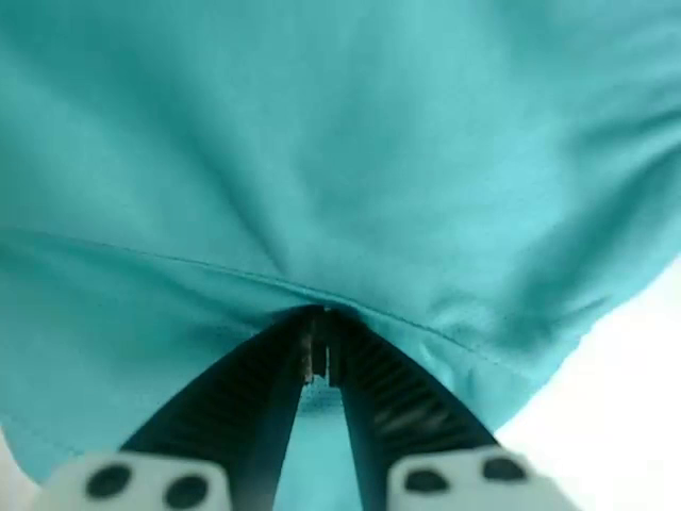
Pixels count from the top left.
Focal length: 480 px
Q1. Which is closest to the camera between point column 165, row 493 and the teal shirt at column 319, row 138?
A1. Point column 165, row 493

